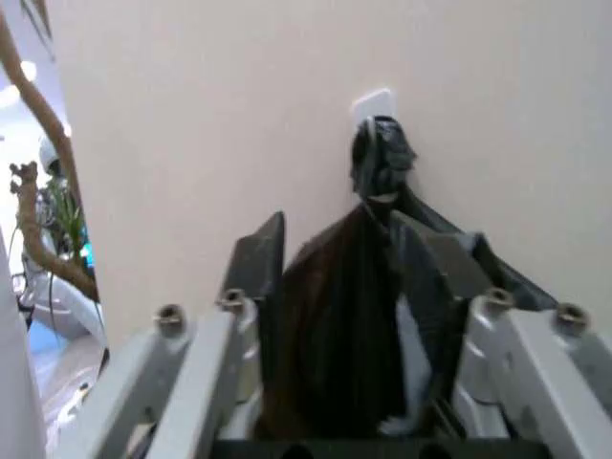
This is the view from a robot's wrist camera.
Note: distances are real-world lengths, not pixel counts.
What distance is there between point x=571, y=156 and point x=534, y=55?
The distance is about 78 mm.
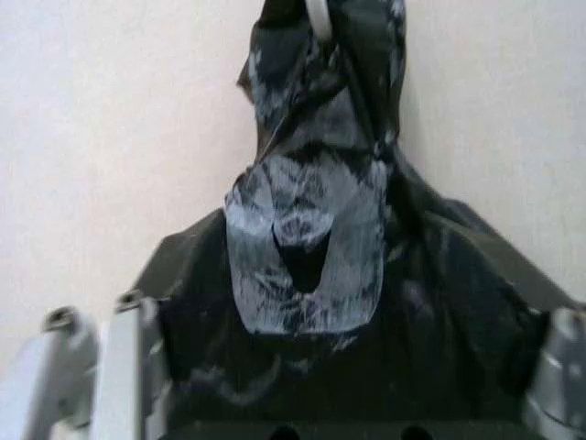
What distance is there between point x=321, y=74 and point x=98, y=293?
The distance is about 202 mm.
